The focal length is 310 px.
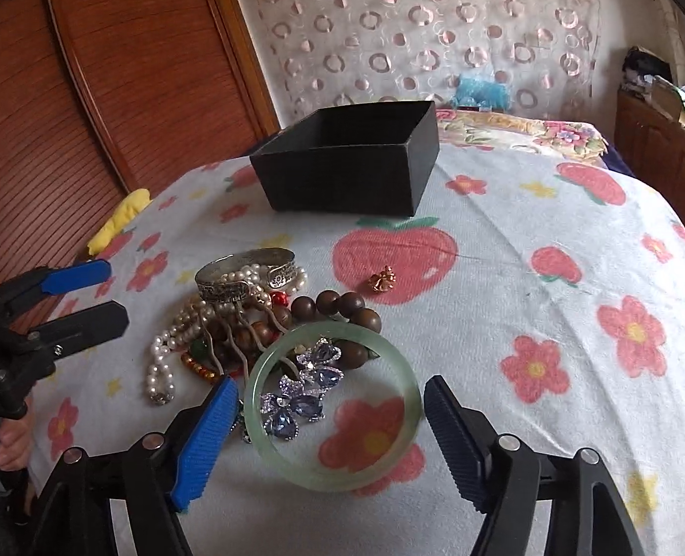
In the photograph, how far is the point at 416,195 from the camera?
208 millimetres

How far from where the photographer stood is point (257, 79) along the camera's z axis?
1.860 m

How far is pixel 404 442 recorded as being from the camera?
104 millimetres

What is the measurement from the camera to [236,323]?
144mm

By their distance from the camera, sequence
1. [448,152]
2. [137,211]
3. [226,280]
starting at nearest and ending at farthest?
[226,280], [448,152], [137,211]

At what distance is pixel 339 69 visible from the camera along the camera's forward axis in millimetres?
1758

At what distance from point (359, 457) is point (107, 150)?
100.7 cm

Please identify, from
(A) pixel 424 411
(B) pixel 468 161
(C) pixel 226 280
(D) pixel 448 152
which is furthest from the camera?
(D) pixel 448 152

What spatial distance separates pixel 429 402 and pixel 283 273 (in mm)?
111

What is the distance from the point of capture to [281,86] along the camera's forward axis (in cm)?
195.4

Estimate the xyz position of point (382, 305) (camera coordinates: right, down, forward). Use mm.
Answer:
(21, 15, 162)

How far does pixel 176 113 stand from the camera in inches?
34.08

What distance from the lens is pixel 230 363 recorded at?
0.147 m

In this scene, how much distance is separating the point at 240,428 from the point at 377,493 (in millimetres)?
70

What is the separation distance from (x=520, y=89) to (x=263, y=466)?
216.1 centimetres

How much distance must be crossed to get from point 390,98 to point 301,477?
7.156 feet

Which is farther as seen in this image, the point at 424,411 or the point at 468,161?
the point at 468,161

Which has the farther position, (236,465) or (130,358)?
(130,358)

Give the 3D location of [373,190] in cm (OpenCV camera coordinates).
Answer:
(2.2, -6.1, 20.5)

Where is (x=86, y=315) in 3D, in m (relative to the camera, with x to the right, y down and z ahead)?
(-0.114, 0.014, 0.099)

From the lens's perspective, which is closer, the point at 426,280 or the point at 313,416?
the point at 313,416

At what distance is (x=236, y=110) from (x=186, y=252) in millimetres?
1183

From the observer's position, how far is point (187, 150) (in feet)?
3.123
